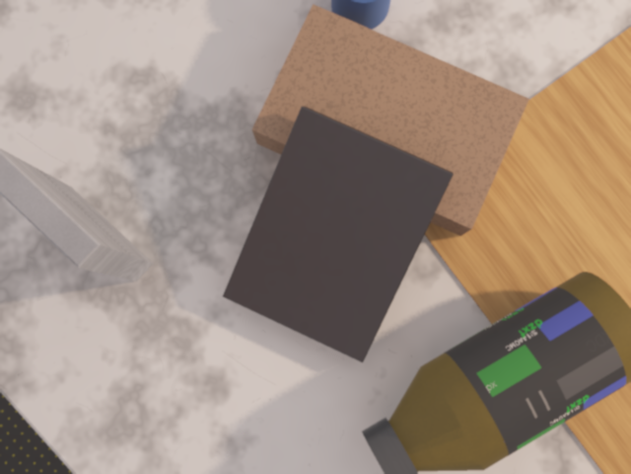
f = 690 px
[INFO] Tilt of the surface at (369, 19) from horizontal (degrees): 90 degrees
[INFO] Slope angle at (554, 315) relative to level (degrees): 45 degrees
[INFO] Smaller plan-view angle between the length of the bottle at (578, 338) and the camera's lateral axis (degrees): 30 degrees
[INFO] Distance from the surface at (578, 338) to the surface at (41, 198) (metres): 0.230 metres
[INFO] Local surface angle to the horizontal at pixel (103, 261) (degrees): 90 degrees
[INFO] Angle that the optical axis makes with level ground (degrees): 83 degrees
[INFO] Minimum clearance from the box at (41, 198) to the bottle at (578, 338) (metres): 0.132 metres
